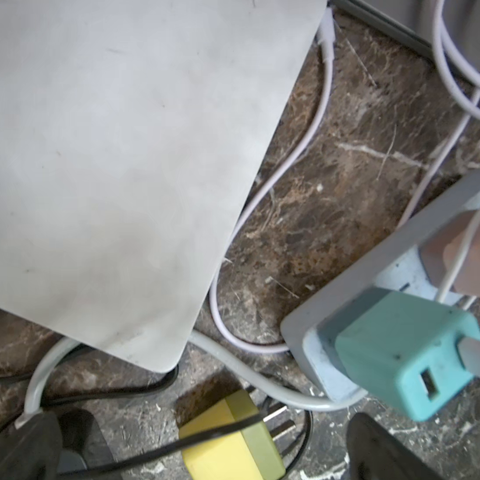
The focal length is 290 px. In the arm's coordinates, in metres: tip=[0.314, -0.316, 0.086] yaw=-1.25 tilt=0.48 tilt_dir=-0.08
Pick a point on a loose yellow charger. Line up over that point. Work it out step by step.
Loose yellow charger: at (232, 460)
Spot straight below the gripper: (178, 366)
Gap right in the image: about 0.026 m
Gap up in the image: about -0.045 m
Image right, in the arm's axes = (cos(yaw), sin(yaw)) = (cos(-1.25), sin(-1.25)) = (0.315, -0.949)
Image up, in the arm's axes = (-sin(yaw), cos(yaw)) = (0.949, 0.315)
Move = gap right * image right + gap up * image up = 0.026 * (0.315, -0.949) + (-0.045) * (0.949, 0.315) = (-0.035, -0.039) m
Goal = tip + move = (0.314, -0.316) + (-0.035, -0.039) = (0.279, -0.355) m
Distance to move = sqrt((-0.035)^2 + (-0.039)^2) = 0.052 m
Lined up already (within 0.02 m)? 0.052 >= 0.02, so no
